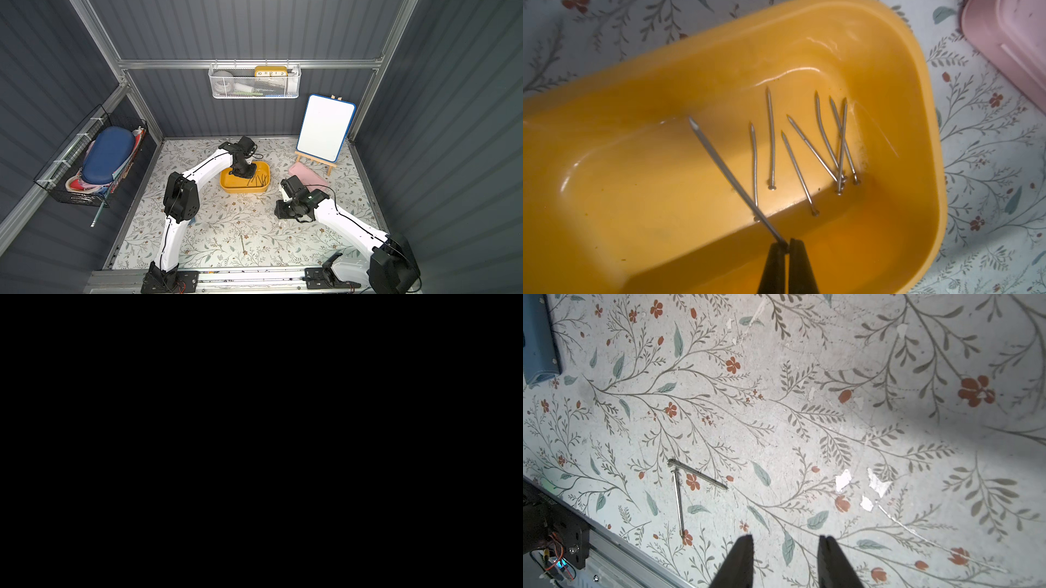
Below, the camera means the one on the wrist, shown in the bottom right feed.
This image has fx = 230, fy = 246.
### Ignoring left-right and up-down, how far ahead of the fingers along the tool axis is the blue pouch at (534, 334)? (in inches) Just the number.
9.5

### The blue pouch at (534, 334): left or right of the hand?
left

